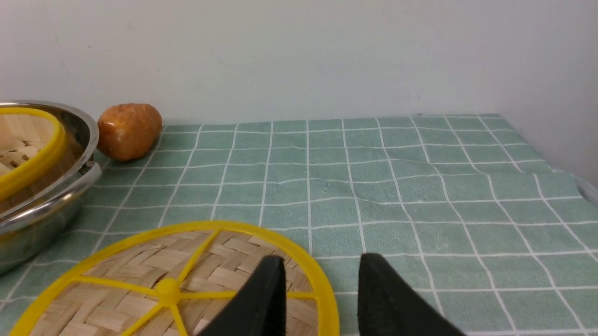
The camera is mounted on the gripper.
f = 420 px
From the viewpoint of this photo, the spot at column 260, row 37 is 51.9 cm away.
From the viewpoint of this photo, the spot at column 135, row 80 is 55.0 cm away.
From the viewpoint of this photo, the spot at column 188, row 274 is 30.9 cm away.
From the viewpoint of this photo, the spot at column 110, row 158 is 49.3 cm away.
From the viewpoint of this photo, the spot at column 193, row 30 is 51.3 cm away.
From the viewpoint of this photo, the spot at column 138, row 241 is 36.1 cm away.
